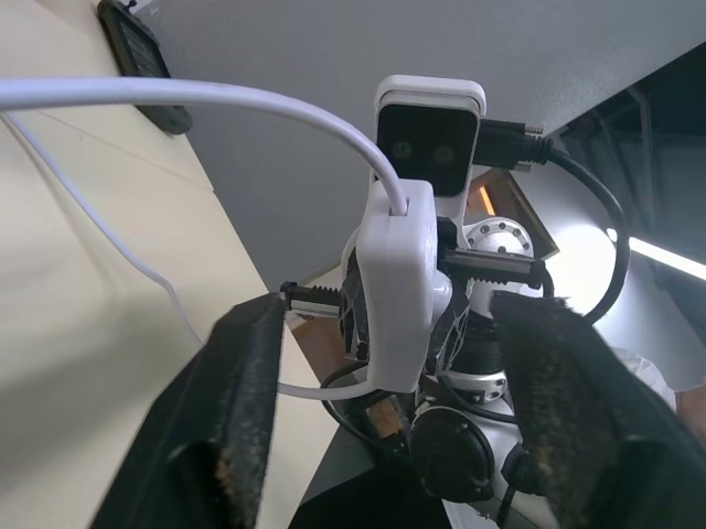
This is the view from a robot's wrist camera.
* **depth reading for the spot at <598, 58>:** 73.3 centimetres
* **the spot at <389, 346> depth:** 12.0 centimetres
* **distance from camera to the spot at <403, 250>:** 9.7 centimetres
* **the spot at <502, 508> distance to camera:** 28.5 centimetres
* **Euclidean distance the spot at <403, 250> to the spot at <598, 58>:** 83.3 centimetres
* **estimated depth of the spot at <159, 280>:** 36.9 centimetres
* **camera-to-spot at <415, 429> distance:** 30.1 centimetres
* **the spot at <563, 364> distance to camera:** 7.3 centimetres
